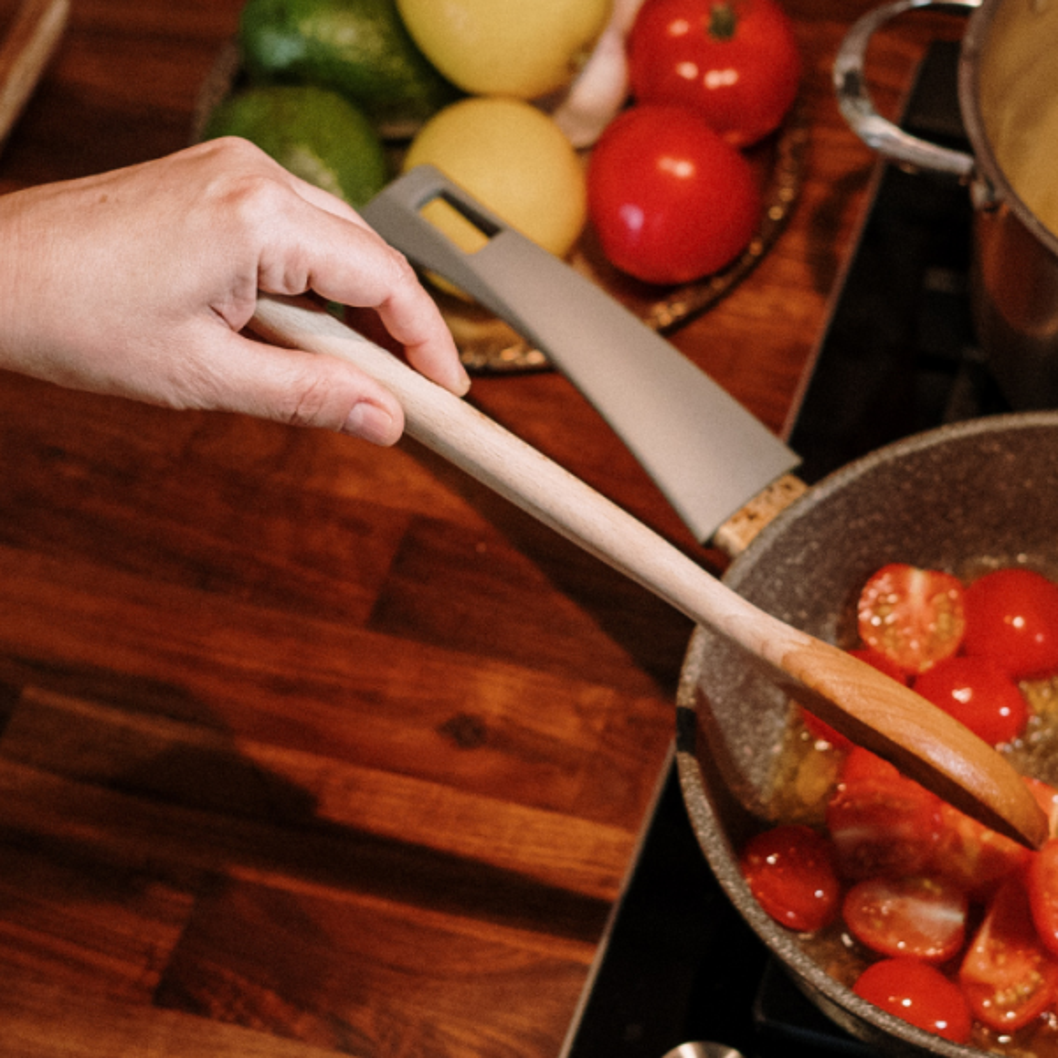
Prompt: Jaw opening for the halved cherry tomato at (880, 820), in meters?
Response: Just about 0.034 meters.

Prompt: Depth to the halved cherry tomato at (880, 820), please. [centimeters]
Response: It's roughly 48.2 centimeters from the lens.

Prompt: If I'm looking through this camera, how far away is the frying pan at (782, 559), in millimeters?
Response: Estimated at 496 millimeters.

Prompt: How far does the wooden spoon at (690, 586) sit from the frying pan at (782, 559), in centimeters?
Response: The distance is about 6.7 centimeters.

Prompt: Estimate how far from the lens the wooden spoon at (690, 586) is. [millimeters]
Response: It's about 439 millimeters away.

